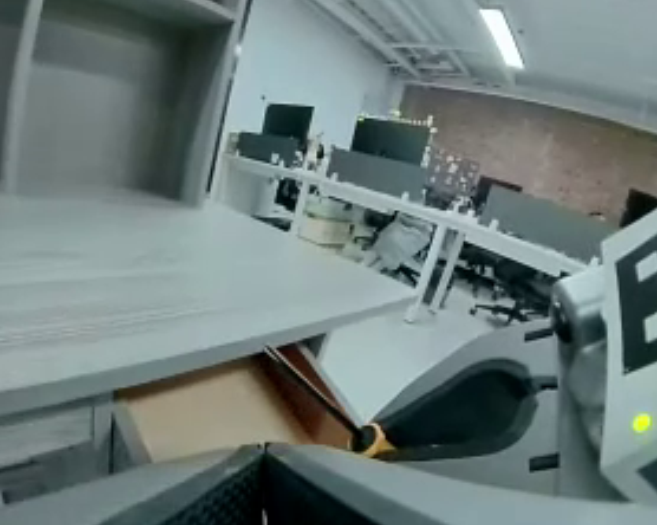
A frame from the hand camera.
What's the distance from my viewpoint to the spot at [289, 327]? 8.2 inches
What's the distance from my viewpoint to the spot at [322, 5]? 140.8 inches
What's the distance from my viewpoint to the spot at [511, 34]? 115.2 inches
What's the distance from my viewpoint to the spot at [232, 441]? 11.0 inches
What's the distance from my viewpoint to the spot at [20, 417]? 5.1 inches
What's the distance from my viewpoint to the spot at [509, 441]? 5.3 inches
